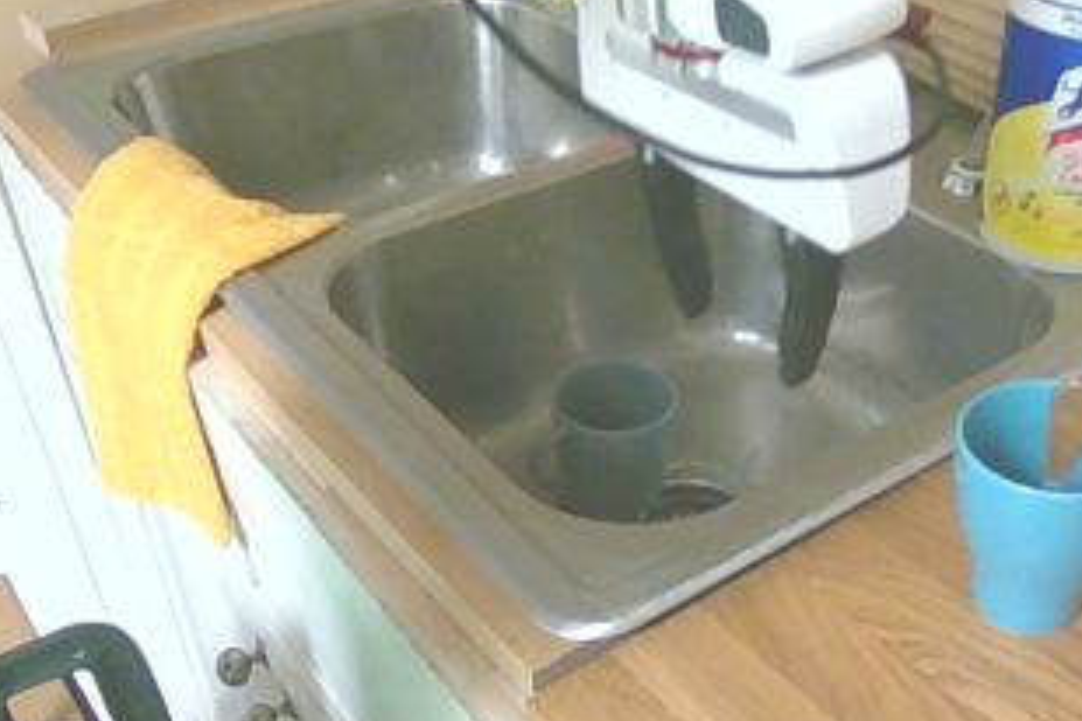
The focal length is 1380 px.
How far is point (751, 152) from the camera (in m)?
0.584
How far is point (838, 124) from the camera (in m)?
0.531
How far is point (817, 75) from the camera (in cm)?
52.9
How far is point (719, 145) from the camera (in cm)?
60.3
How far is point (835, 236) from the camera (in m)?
0.561
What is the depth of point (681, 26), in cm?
55.0
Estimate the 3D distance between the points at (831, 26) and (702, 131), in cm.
10.6
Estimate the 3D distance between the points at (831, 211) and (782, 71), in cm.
6.1
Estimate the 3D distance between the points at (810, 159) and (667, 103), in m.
0.103
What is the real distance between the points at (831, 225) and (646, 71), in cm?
13.3
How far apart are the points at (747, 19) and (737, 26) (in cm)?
0.9
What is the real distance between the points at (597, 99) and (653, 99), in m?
0.054
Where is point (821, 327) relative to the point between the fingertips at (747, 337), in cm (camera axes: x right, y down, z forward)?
3.3, -0.3, -4.9
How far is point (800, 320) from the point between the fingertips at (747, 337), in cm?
6.7
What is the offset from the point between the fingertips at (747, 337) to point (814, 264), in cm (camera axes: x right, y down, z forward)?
2.8, -2.9, -8.1
